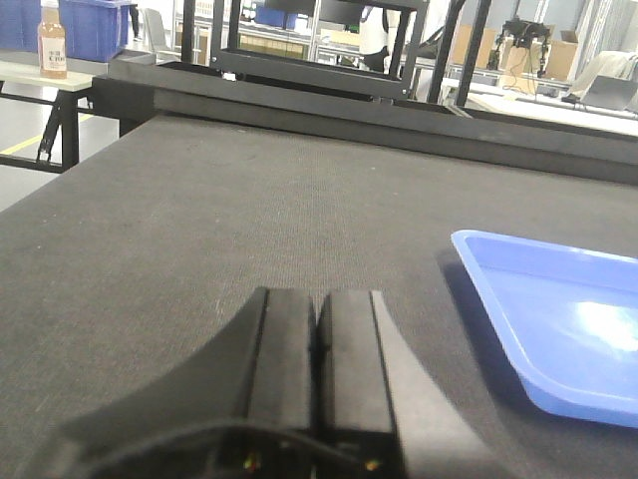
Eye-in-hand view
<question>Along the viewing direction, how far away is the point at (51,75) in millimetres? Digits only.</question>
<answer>1515</answer>
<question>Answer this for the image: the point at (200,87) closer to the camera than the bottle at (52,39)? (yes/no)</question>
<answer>Yes</answer>
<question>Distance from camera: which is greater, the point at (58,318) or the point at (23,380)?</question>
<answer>point at (58,318)</answer>
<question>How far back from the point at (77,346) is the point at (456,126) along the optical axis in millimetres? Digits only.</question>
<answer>629</answer>
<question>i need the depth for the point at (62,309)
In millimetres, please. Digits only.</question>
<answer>346</answer>
